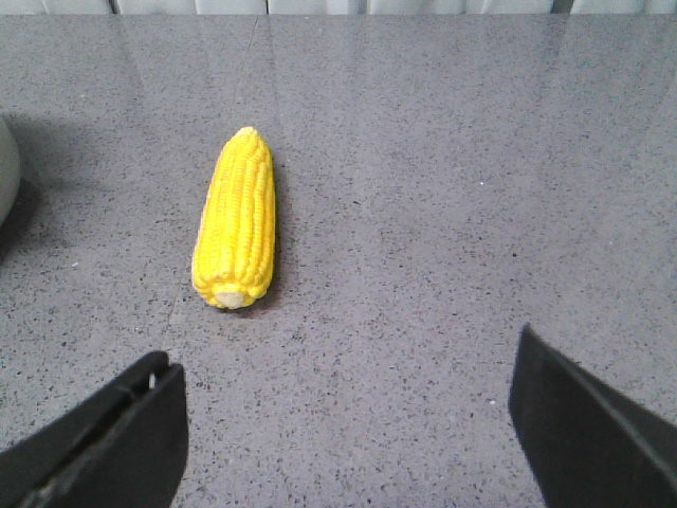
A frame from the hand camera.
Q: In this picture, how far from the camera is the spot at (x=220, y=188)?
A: 0.366 m
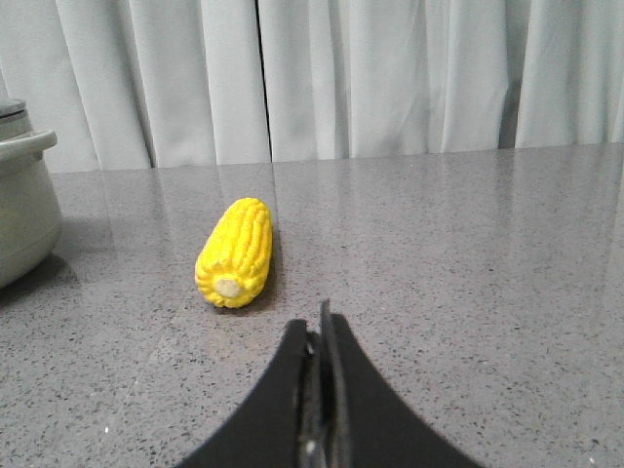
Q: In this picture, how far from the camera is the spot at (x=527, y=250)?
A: 0.406 m
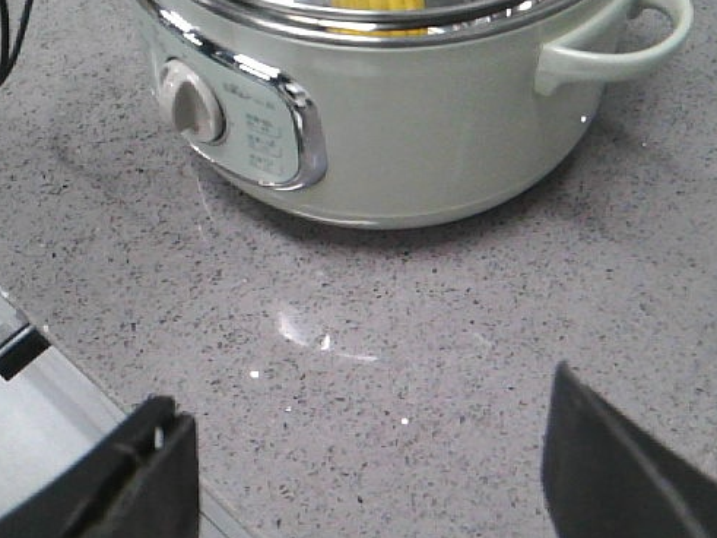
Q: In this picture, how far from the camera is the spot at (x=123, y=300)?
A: 0.363 m
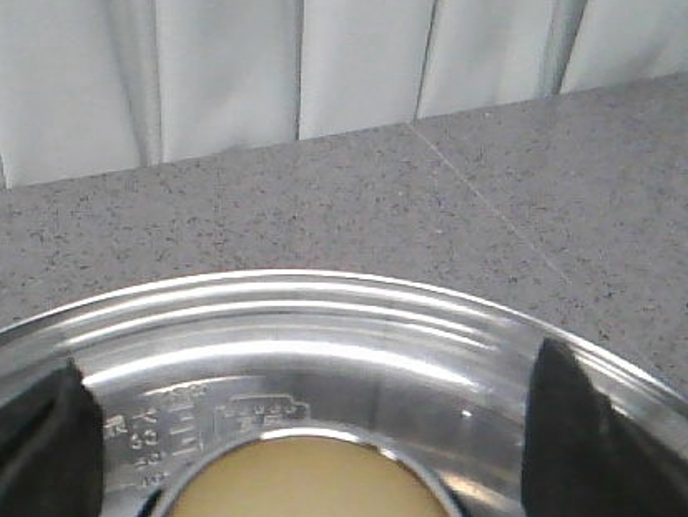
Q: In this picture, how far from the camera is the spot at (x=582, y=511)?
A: 0.096 m
